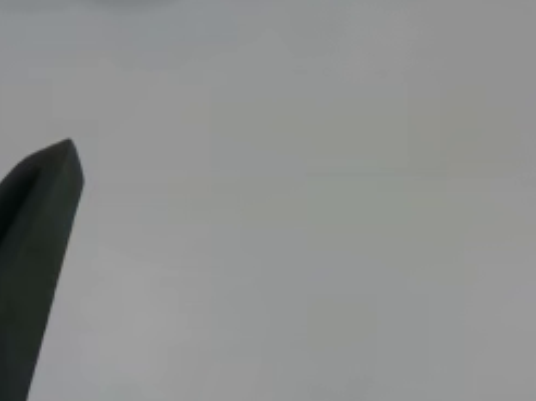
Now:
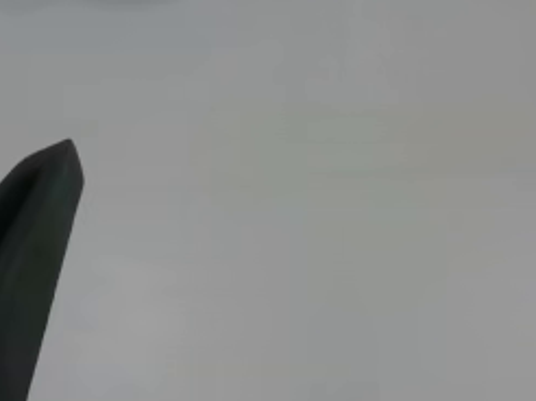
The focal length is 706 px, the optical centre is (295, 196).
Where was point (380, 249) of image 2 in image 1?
[379, 250]
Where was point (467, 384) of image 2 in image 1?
[466, 384]
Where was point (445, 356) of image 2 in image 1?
[445, 356]
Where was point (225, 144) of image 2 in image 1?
[225, 146]
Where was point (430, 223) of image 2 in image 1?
[429, 224]
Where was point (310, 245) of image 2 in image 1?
[310, 246]
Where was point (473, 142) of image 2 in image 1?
[473, 143]
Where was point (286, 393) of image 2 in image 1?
[286, 393]
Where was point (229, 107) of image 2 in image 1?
[229, 109]
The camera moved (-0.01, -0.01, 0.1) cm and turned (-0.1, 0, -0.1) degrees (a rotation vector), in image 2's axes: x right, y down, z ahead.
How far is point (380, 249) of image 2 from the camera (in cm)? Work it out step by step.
Match in image 1: (379, 250)
Lens distortion: small
Without the rotation = (379, 250) rotated by (0.1, 0, 0.1) degrees = (379, 249)
Shift in x = 379 - 380 = -1 px, too small to triangulate
Depth by eye ≈ 29.3 cm
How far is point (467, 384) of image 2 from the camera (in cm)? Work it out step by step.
Match in image 1: (466, 384)
Lens distortion: small
Without the rotation = (466, 384) rotated by (0.1, 0, 0.1) degrees = (466, 383)
Shift in x = 466 - 467 = -1 px, too small to triangulate
Depth by eye ≈ 24.8 cm
